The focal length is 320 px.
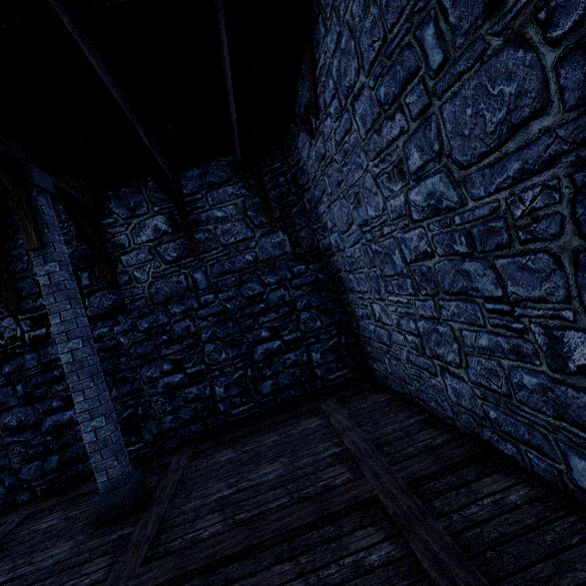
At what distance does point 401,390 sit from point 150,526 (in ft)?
14.1

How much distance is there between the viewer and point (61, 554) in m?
4.22

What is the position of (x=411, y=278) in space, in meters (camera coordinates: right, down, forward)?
(1.51, -0.20, 4.10)

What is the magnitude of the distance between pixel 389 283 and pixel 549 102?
3074 millimetres

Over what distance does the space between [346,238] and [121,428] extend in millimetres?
5996

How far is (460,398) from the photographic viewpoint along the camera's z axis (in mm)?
3916

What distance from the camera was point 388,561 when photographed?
268 cm

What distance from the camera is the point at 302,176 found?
7390 mm

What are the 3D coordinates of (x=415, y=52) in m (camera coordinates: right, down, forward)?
(1.06, -2.09, 2.74)

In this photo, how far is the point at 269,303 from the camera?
7228 mm

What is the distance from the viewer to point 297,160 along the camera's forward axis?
7383 millimetres

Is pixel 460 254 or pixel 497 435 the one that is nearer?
pixel 460 254

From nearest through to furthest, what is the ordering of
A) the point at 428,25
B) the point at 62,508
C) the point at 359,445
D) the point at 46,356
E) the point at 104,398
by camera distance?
the point at 428,25 < the point at 359,445 < the point at 104,398 < the point at 62,508 < the point at 46,356

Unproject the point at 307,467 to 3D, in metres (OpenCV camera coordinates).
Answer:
(0.20, 2.38, 4.42)

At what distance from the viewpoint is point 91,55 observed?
3526mm

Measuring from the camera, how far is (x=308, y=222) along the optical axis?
7.69m

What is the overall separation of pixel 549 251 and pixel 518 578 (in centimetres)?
223

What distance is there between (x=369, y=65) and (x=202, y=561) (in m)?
5.49

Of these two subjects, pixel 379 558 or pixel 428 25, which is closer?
pixel 428 25

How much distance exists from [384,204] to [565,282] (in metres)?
2.36

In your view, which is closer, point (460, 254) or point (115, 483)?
point (460, 254)

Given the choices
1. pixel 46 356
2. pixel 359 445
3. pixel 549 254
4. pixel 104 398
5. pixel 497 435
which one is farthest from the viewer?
pixel 46 356

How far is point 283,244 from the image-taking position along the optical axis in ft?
25.2
